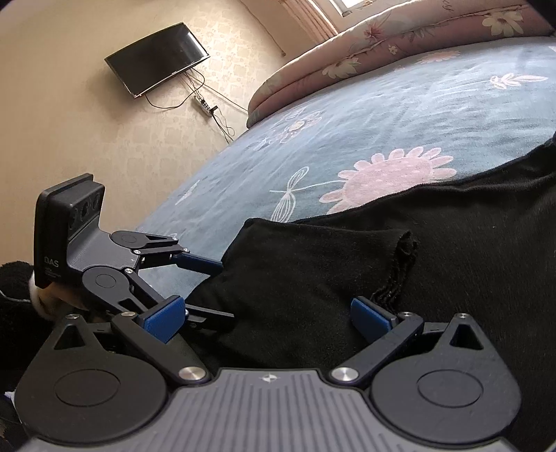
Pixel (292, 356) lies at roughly 133mm from the camera.
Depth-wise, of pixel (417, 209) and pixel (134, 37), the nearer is pixel (417, 209).
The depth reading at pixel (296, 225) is 245mm.
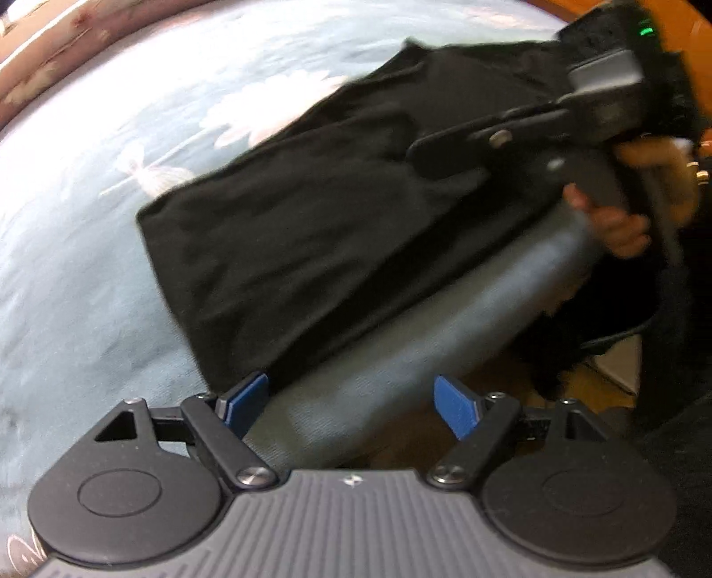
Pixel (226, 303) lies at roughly 191mm from the camera.
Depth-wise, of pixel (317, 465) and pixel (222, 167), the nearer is pixel (317, 465).
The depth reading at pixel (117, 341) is 187mm.
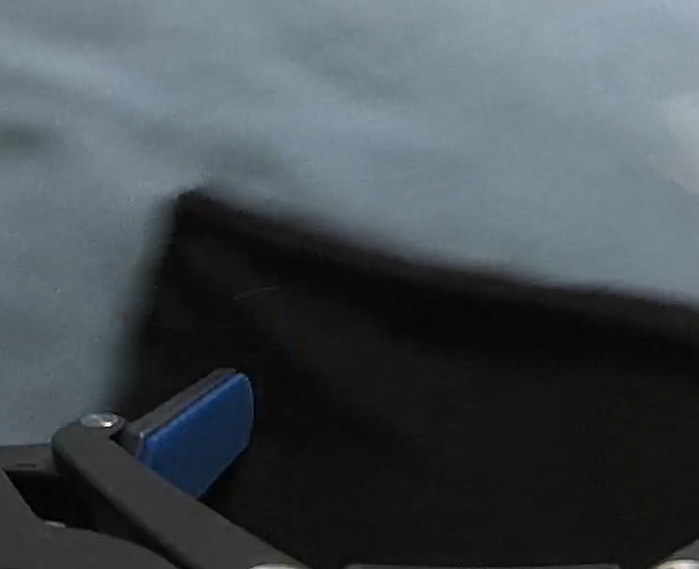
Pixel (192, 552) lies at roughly 74mm from the camera.
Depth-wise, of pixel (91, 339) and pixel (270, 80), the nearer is pixel (91, 339).
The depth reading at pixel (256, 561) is 72mm.
